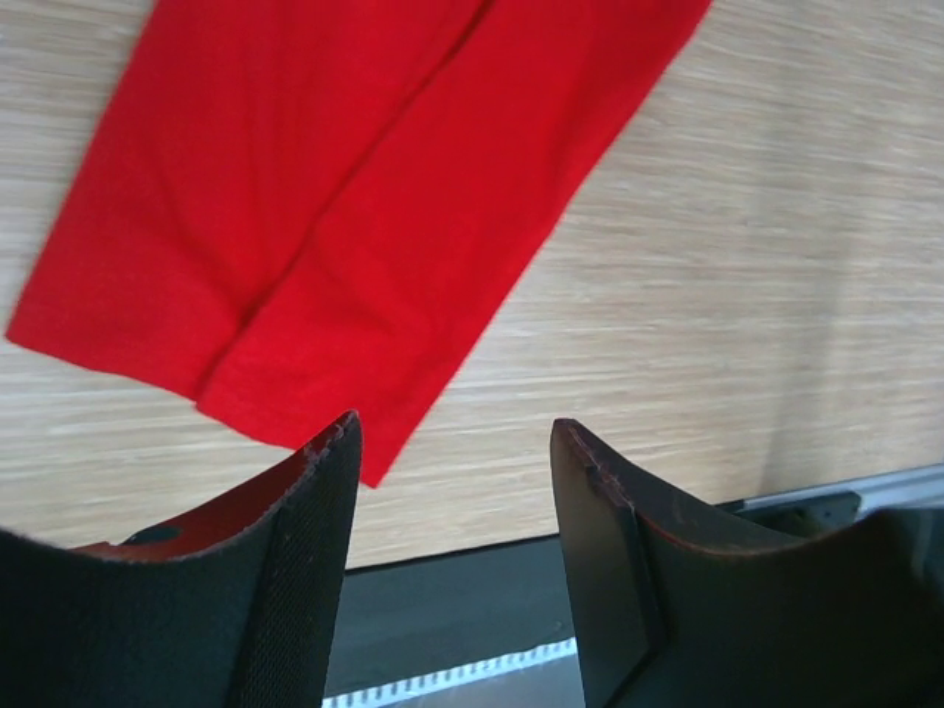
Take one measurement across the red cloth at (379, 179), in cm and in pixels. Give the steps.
Physical span ≈ 22.5 cm
Opposite edges: (131, 65), (534, 251)
Apparent span = √((534 - 131)² + (251 - 65)²) = 444 px
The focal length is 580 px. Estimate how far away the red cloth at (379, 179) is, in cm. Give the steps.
Distance = focal length × physical span / apparent span = 580 × 22.5 / 444 = 29.4 cm
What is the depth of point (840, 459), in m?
0.561
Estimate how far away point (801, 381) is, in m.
0.500
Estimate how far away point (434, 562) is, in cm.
41.2
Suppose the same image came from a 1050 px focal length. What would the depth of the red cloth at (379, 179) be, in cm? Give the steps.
Distance = focal length × physical span / apparent span = 1050 × 22.5 / 444 = 53.2 cm
